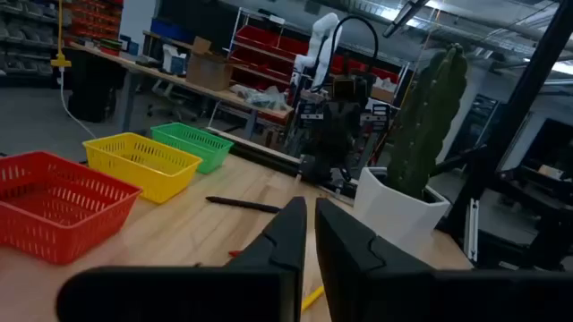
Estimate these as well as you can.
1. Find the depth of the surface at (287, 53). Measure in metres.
3.907 metres
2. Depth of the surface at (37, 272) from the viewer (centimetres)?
27.4 centimetres
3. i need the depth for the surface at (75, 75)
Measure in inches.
116.3 inches
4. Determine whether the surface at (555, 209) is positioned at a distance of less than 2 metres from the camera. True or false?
true
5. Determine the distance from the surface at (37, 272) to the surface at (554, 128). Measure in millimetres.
5833 millimetres
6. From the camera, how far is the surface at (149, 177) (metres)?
0.433 metres
